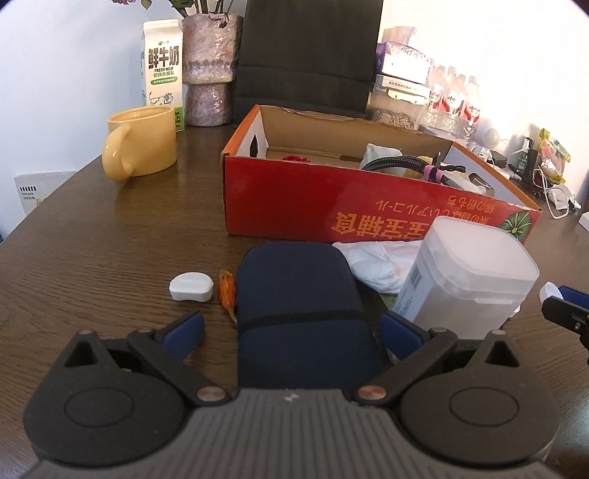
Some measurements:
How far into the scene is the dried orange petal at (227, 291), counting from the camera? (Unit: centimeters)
It's 16.9 centimeters away.
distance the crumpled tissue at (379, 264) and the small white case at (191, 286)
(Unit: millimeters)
It's about 125 millimeters.
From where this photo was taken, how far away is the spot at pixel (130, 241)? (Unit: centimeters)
The spot at pixel (130, 241) sits about 21.3 centimeters away.
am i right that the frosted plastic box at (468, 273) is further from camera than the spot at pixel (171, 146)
No
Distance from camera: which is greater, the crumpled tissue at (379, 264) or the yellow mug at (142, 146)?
The yellow mug is more distant.
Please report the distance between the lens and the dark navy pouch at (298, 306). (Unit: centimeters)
14.3 centimeters, roughly.
